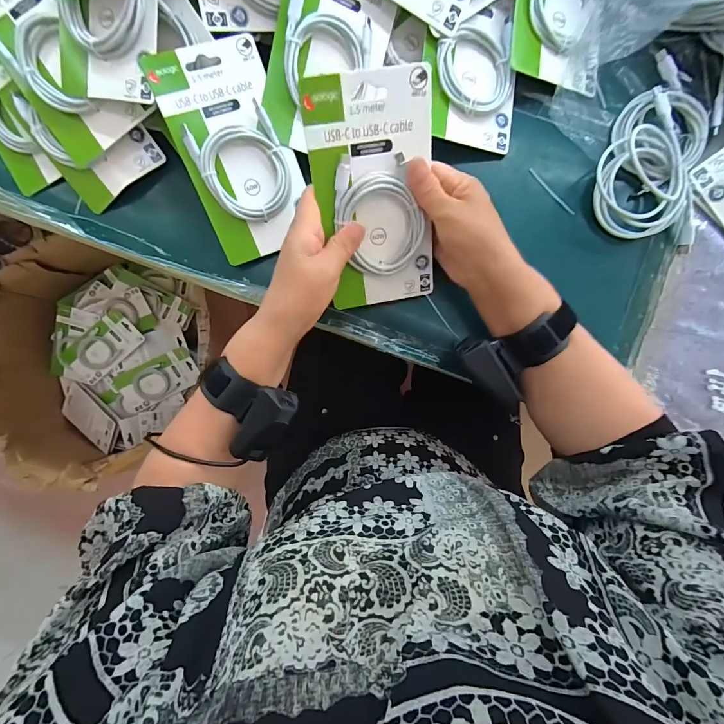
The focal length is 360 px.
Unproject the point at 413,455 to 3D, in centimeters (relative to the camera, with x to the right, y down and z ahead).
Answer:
(6.0, 10.9, 41.9)

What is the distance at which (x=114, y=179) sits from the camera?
383mm

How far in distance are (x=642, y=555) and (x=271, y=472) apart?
490 millimetres

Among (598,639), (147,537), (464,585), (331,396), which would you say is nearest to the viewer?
(598,639)

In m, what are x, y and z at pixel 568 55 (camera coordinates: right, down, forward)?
(0.197, -0.292, 0.348)

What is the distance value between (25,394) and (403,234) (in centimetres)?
96.5

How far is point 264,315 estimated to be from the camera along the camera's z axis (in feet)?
0.991

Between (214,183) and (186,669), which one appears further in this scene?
(214,183)

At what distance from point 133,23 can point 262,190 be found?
0.519 feet

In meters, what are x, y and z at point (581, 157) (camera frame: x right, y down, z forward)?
(0.222, -0.206, 0.368)

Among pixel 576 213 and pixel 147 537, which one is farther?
pixel 576 213

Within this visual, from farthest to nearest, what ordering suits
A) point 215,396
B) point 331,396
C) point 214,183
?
point 331,396 > point 214,183 > point 215,396

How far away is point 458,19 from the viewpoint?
0.336 metres

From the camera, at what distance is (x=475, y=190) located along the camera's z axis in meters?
0.303

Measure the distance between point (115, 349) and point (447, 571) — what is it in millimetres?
953

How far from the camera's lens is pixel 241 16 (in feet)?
1.108

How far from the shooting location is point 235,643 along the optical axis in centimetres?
19.1

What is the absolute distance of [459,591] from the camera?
0.213m

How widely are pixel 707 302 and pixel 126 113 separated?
601 millimetres

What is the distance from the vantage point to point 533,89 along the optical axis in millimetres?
372

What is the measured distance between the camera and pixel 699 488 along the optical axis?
257mm

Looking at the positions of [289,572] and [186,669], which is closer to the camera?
[186,669]

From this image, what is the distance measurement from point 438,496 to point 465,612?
0.340 feet
